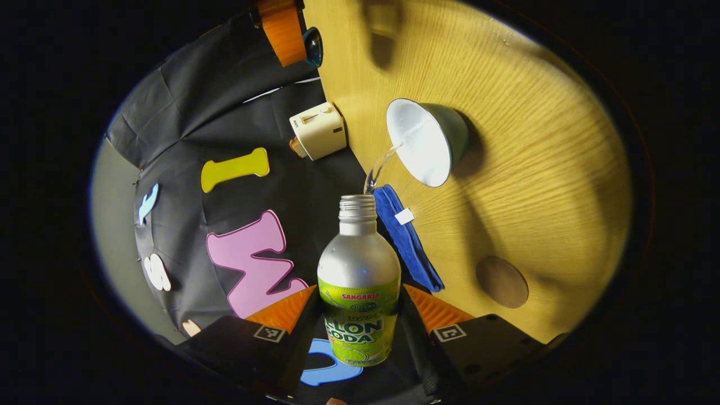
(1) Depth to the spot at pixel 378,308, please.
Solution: The camera is 9.8 cm from the spot at pixel 378,308.
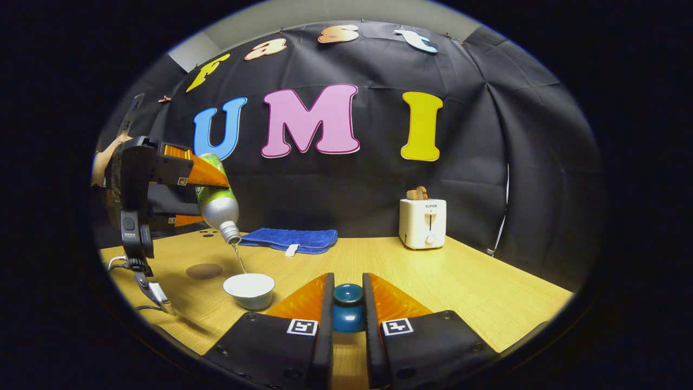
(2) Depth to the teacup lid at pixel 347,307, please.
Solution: The camera is 9.6 cm from the teacup lid at pixel 347,307.
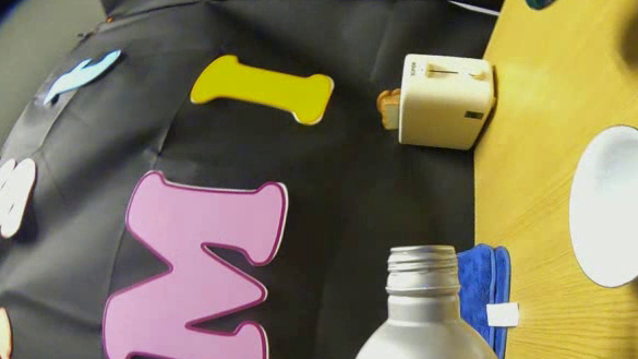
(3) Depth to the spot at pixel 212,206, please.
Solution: The camera is 55.9 cm from the spot at pixel 212,206.
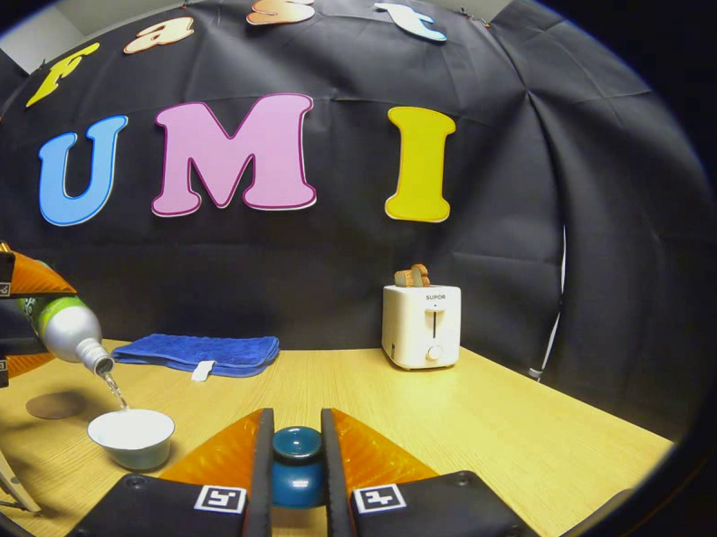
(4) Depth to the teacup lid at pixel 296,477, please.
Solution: The camera is 8.2 cm from the teacup lid at pixel 296,477.
